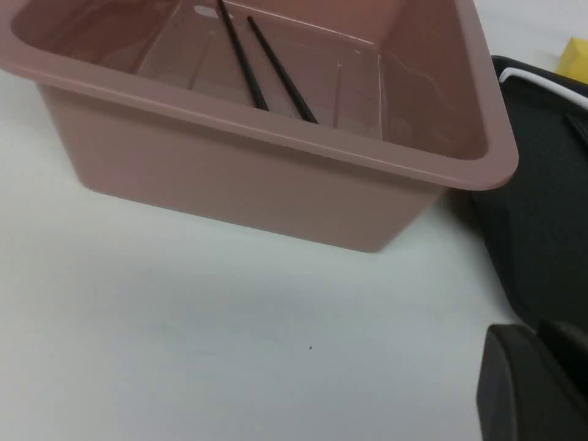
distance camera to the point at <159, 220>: 11.2 inches.
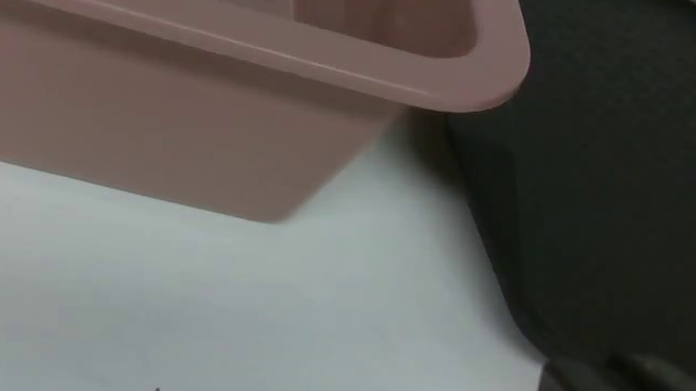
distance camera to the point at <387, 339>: 11.5 inches.
